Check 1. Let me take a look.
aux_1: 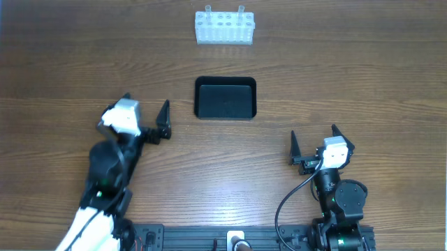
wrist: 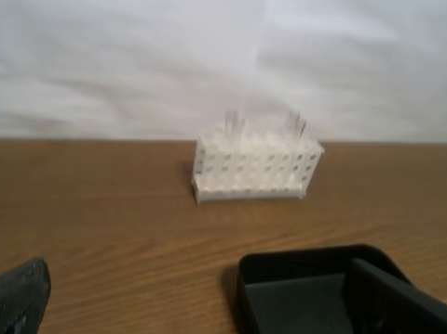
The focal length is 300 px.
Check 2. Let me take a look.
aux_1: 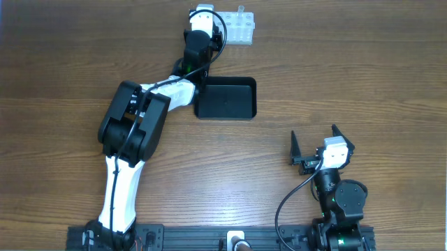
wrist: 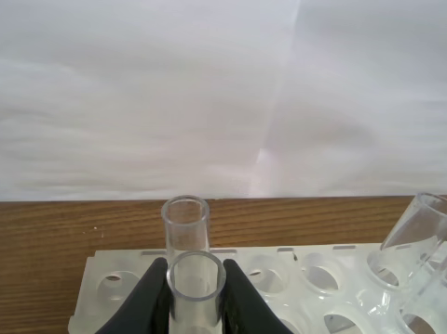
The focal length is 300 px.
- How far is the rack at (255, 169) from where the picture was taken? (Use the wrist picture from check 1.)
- 45.0 centimetres
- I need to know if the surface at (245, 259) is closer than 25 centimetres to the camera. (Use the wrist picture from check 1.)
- No
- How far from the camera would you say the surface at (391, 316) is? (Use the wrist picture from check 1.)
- 7.5 centimetres
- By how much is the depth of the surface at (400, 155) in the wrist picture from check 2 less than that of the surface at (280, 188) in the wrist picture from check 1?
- 15.9 centimetres
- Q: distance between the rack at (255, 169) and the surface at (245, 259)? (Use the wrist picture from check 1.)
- 16.2 centimetres
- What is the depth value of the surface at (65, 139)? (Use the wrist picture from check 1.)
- 53.7 centimetres
